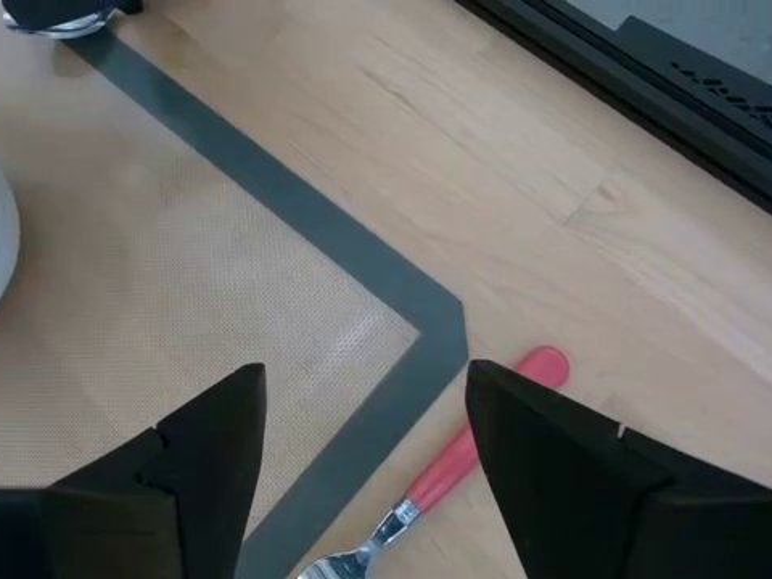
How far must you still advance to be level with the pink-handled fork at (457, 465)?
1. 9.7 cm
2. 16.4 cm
1. 9.7 cm
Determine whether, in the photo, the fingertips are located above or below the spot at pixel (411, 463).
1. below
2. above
2. above
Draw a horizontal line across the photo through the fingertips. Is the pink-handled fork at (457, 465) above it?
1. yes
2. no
2. no
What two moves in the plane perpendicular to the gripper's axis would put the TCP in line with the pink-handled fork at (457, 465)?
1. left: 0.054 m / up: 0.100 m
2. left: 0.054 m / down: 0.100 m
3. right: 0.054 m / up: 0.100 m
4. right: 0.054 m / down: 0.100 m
4. right: 0.054 m / down: 0.100 m
